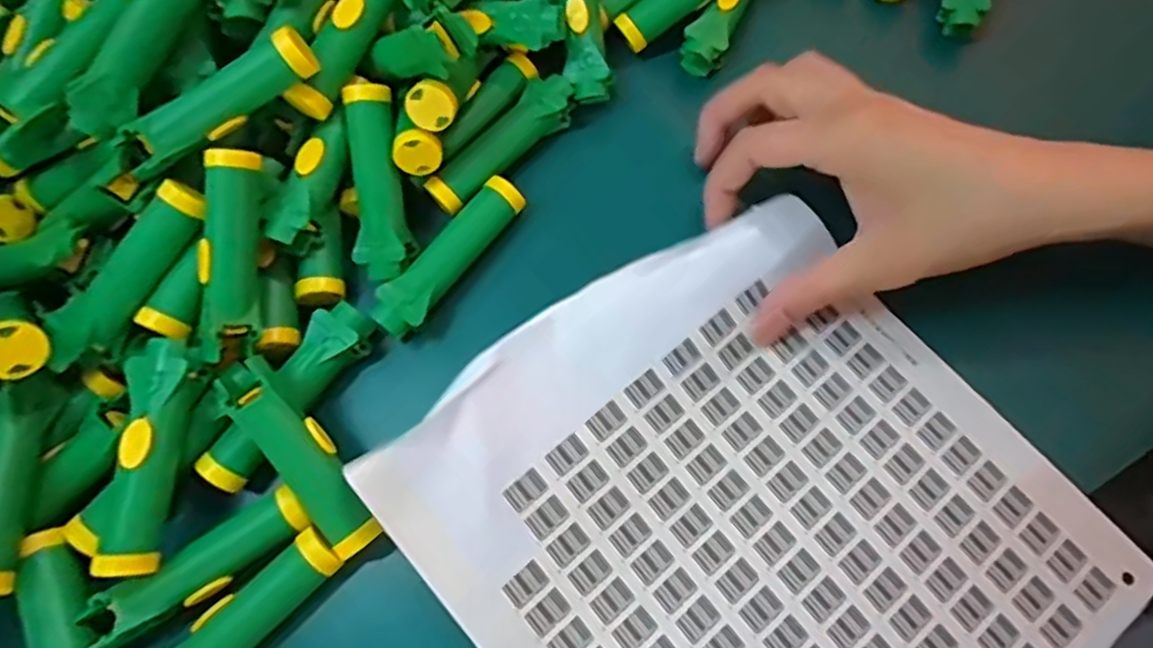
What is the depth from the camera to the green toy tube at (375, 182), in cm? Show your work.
Edge pixels: (372, 82), (385, 282)
Real size across the line of sight ≈ 8.5 cm
Size in pixels = √((385 - 372)² + (282 - 82)²) = 200 px
Focal length ≈ 700 px
Depth = focal length · real size / size in pixels = 700 · 8.5 / 200 = 29.8 cm
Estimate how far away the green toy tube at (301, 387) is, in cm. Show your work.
Edge pixels: (361, 312), (203, 480)
Real size across the line of sight ≈ 9.1 cm
Size in pixels = √((361 - 203)² + (480 - 312)²) = 231 px
Depth = focal length · real size / size in pixels = 700 · 9.1 / 231 = 27.6 cm
